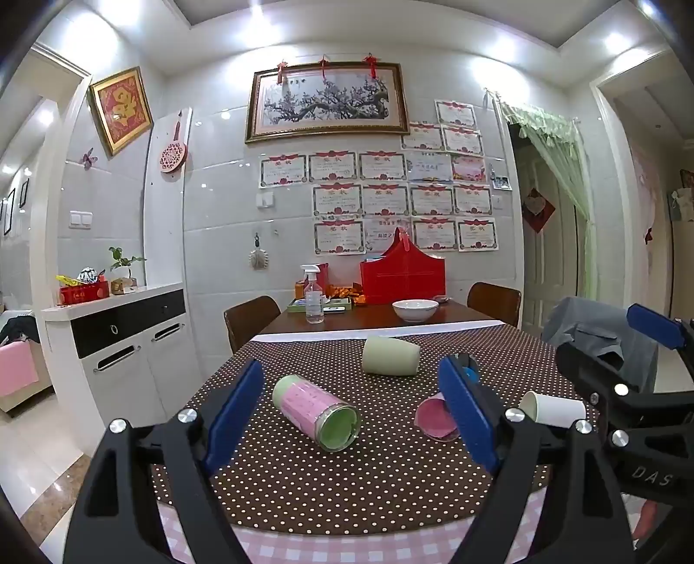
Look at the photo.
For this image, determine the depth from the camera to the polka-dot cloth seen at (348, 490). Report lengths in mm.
The polka-dot cloth seen at (348, 490) sits about 232 mm away.
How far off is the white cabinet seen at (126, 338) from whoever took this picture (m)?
The camera is 0.879 m from the white cabinet seen at (126, 338).
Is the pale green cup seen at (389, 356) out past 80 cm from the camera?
No.
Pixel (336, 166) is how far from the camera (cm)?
Maybe 140.0 cm.
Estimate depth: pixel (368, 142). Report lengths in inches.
Around 54.5 in.
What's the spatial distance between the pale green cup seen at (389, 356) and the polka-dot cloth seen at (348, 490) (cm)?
Looks like 29.2 cm.
